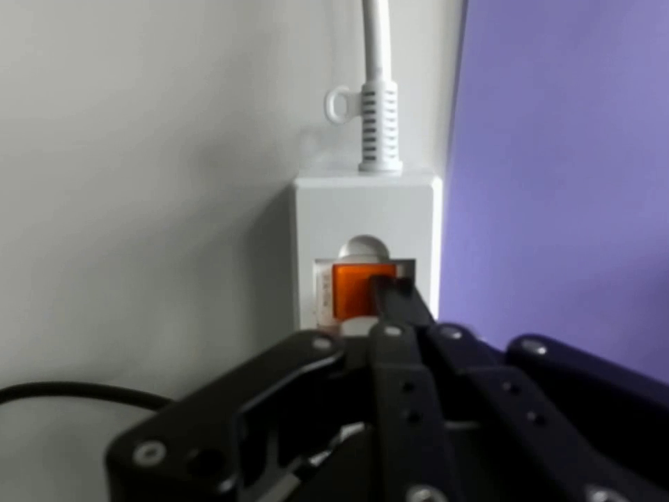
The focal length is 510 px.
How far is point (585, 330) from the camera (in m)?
0.199
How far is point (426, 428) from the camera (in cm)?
8.5
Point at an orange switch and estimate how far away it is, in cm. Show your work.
Pixel: (352, 302)
Edge pixels: (364, 263), (364, 315)
Apparent size = 315 - 263 = 52 px
True size ≈ 1.7 cm
Depth = focal length * true size / apparent size = 510 * 1.7 / 52 = 16.7 cm
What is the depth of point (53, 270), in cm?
23.8
